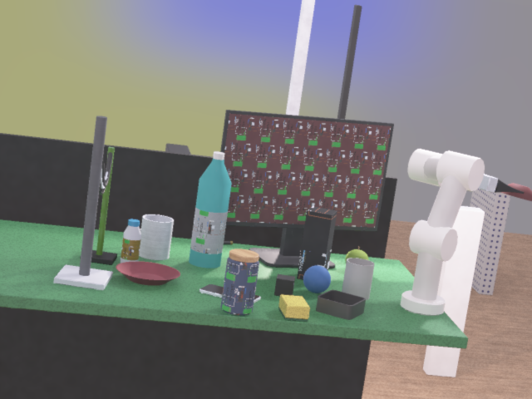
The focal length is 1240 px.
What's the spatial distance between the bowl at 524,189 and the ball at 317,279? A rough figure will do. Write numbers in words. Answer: seventy-one centimetres
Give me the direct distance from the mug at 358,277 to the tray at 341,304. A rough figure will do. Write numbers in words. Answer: nineteen centimetres
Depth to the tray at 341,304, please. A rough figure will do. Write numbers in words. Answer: three hundred eight centimetres
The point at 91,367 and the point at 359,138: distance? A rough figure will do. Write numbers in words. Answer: one hundred fourteen centimetres
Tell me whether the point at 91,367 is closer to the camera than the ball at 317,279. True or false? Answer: false
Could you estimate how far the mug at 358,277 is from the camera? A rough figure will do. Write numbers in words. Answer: three hundred twenty-five centimetres
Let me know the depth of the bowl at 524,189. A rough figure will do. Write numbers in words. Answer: three hundred fifty-three centimetres
